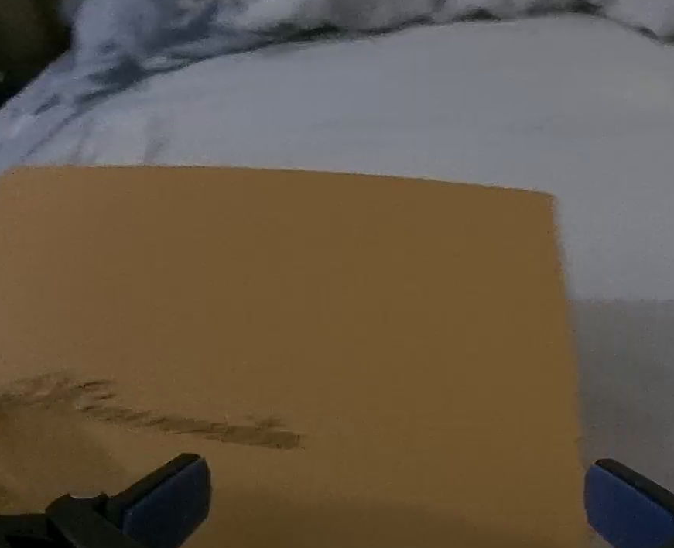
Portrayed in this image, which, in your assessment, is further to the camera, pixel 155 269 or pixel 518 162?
pixel 518 162

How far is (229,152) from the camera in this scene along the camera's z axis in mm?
591

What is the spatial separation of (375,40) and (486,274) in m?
0.619

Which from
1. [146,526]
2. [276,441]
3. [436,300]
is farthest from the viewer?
[436,300]

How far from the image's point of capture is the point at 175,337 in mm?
187

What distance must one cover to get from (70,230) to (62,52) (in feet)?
5.009

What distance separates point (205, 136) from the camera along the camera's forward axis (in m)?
0.638

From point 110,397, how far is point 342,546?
86 mm

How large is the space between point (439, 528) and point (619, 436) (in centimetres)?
18.2

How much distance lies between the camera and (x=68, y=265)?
0.701 feet

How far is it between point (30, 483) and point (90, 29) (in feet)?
3.040

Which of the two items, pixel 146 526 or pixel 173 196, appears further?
pixel 173 196

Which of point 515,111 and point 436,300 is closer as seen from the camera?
point 436,300

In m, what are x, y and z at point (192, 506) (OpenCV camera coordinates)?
(-0.032, 0.049, 0.116)

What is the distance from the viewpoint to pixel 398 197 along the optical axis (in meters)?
0.231

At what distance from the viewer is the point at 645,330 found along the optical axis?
316 mm

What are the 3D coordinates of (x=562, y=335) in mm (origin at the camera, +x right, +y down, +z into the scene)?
(74, 20, 181)

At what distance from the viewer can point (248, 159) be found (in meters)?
0.572

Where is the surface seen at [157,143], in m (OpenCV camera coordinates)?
(-0.212, -0.154, 0.654)

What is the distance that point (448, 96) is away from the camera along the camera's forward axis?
0.579m

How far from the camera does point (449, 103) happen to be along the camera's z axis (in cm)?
56.8

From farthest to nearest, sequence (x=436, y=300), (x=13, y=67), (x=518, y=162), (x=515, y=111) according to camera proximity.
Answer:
(x=13, y=67)
(x=515, y=111)
(x=518, y=162)
(x=436, y=300)

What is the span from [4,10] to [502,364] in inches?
64.38
